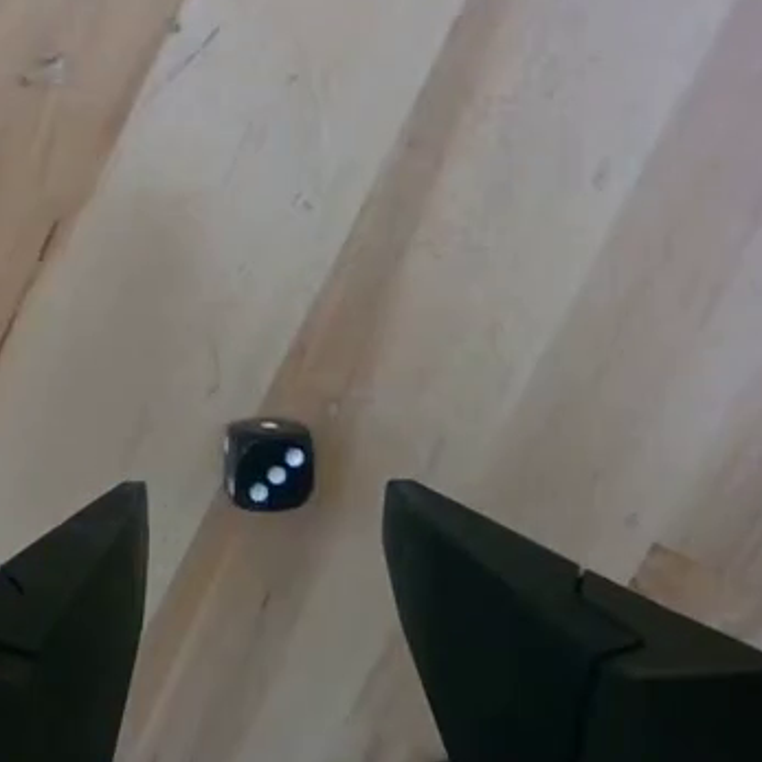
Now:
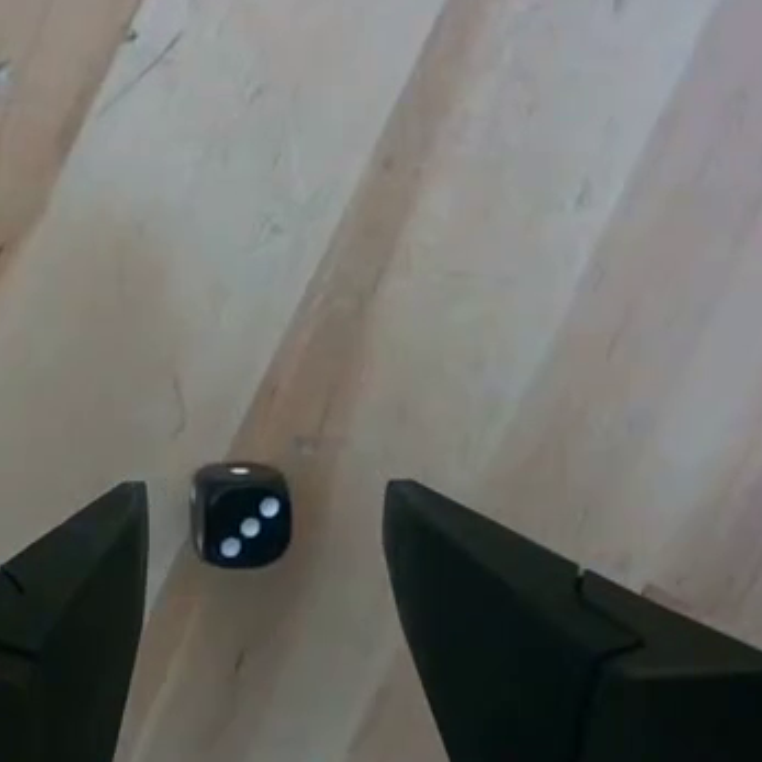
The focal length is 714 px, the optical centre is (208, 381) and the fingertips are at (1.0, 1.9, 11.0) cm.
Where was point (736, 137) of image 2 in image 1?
[757, 119]
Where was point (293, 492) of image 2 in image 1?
[316, 446]
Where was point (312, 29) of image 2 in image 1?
[343, 20]
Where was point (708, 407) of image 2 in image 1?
[720, 376]
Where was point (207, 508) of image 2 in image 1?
[238, 457]
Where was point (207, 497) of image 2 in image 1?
[238, 447]
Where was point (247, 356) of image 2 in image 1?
[277, 322]
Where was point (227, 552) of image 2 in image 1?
[255, 497]
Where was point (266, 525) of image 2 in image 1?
[292, 474]
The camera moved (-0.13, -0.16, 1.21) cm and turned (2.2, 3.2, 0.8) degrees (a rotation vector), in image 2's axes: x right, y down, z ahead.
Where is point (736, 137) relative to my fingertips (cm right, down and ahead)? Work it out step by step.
Match in image 1: (757, 119)
Lens distortion: small
With the camera's turn undone = (757, 119) rotated by (-2.2, -3.2, -0.8) degrees = (686, 152)
Shift in x = 686 - 736 = -50 px
Pixels from centre = 686 - 208 = 478 px
Depth = (focal length * move right - pixels from centre * move ahead) / shift = (714 * (-0.13) - 478 * 1.21) / (-50) = (-92.82 - 578.38) / (-50) = -671.2 / (-50) = 13.4 cm
Right of the camera: about 10.1 cm
Down from the camera: about -4.7 cm
From the fingertips = (right, down, depth) - fingertips = (10.1, -4.7, 13.4) - (1.0, 1.9, 11.0) = (9.1, -6.6, 2.4) cm
Would the fingertips close on that exact spot? no
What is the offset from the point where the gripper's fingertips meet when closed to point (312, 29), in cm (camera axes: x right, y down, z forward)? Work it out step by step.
Match in image 1: (343, 20)
Lens distortion: small
With the camera's turn undone = (343, 20) rotated by (-2.2, -3.2, -0.8) degrees = (295, 55)
Shift in y = 55 - 29 = 26 px
Pixels from centre = 55 - 381 = -326 px
Depth = (focal length * move down - pixels from centre * move ahead) / shift = (714 * (-0.16) - (-326) * 1.21) / 26 = (-114.24 - (-394.46)) / 26 = 280.22 / 26 = 10.8 cm
Right of the camera = (x - centre x) * depth / focal length = (312 - 208) * 10.8 / 714 = 1.6 cm
Down from the camera = (y - centre y) * depth / focal length = (29 - 381) * 10.8 / 714 = -5.3 cm
From the fingertips = (right, down, depth) - fingertips = (1.6, -5.3, 10.8) - (1.0, 1.9, 11.0) = (0.6, -7.2, -0.2) cm
Would the fingertips close on that exact spot? no
